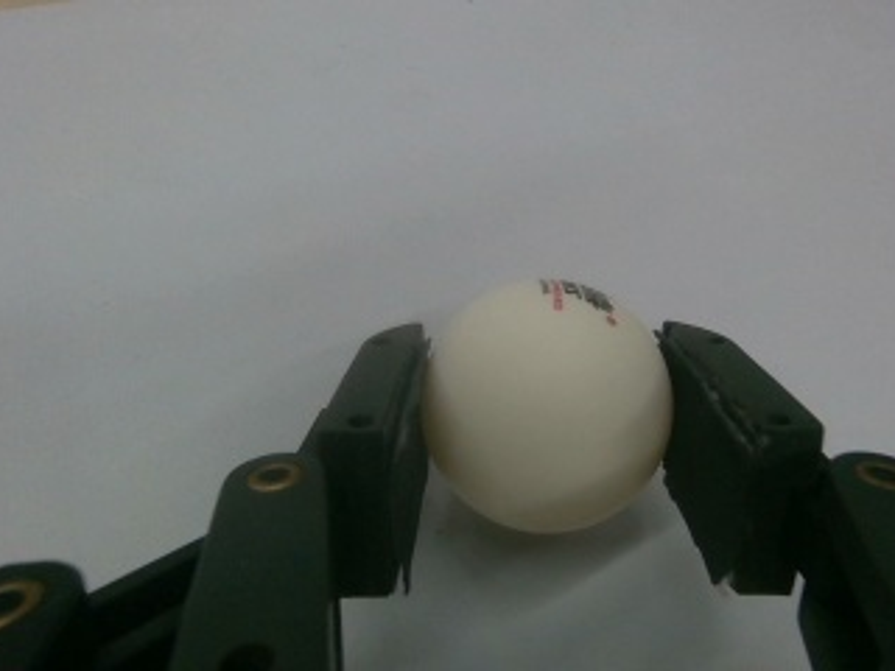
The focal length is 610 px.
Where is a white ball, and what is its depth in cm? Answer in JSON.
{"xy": [546, 398], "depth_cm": 7.2}
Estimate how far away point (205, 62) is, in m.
0.172
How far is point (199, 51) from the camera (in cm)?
17.5
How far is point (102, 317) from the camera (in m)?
0.123
